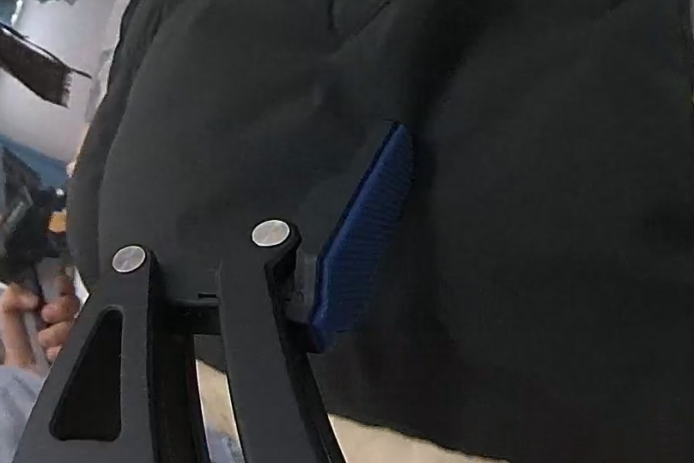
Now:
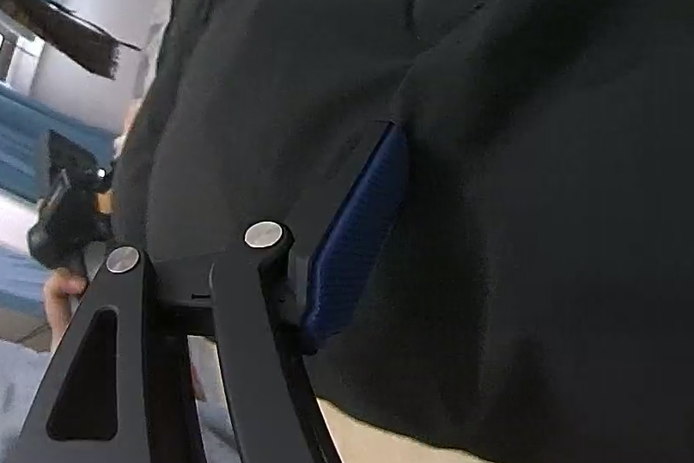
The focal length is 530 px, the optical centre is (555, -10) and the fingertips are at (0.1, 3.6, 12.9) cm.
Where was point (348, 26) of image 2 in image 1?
[279, 32]
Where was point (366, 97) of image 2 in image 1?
[293, 95]
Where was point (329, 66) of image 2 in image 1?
[262, 69]
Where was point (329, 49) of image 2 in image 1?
[262, 53]
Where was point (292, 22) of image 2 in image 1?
[230, 31]
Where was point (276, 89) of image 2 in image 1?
[215, 93]
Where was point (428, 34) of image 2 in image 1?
[345, 33]
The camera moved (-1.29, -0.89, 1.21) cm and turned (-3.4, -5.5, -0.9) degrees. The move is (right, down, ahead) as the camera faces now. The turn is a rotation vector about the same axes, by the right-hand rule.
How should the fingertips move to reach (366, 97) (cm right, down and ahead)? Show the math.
In image 1: (293, 95)
Lens distortion: too large to triangulate
Estimated depth ≈ 12.7 cm
Right of the camera ≈ -4.8 cm
Down from the camera ≈ 2.7 cm
Offset = (right, down, depth) - fingertips = (-4.8, 2.7, 12.7) - (0.1, 3.6, 12.9) = (-4.9, -0.9, -0.2) cm
Between the fingers? maybe
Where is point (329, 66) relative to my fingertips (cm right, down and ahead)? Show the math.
In image 1: (262, 69)
Lens distortion: too large to triangulate
Estimated depth ≈ 14.0 cm
Right of the camera ≈ -6.5 cm
Down from the camera ≈ 2.2 cm
Offset = (right, down, depth) - fingertips = (-6.5, 2.2, 14.0) - (0.1, 3.6, 12.9) = (-6.6, -1.4, 1.1) cm
Between the fingers? no
